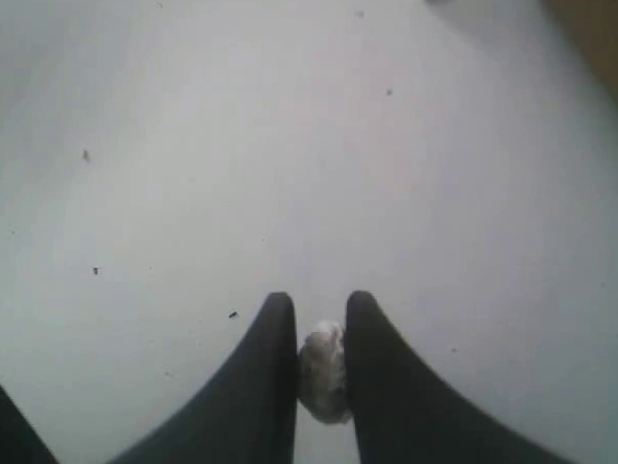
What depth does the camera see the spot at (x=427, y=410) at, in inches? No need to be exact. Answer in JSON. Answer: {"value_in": 3}
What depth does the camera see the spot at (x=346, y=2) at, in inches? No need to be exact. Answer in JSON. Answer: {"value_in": 8}
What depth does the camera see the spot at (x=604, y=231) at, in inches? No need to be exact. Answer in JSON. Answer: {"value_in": 8}
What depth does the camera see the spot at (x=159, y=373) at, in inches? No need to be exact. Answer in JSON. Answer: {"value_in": 9}
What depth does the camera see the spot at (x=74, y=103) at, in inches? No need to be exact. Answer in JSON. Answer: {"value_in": 10}
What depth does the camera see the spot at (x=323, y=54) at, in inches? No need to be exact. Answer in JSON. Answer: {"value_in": 9}
